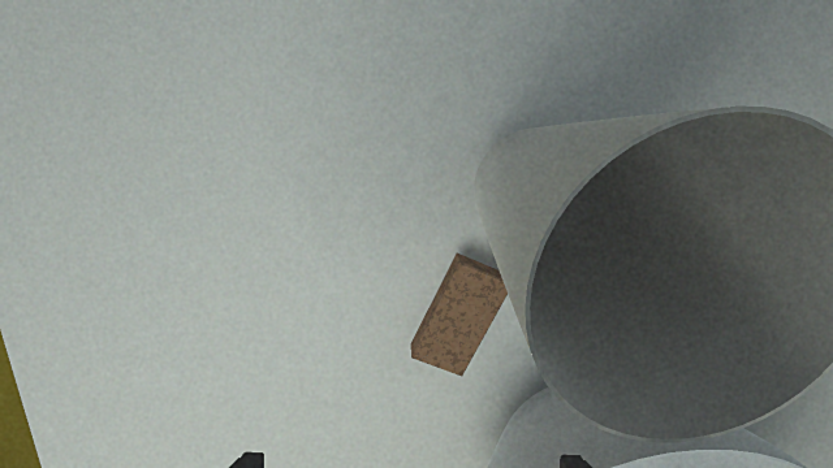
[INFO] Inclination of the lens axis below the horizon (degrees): 73
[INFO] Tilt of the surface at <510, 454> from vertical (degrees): 21
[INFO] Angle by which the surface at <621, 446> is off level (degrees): 83
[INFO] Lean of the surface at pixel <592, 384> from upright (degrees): 4
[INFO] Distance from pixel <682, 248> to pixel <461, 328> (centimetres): 11
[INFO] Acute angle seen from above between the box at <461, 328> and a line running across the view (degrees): 66
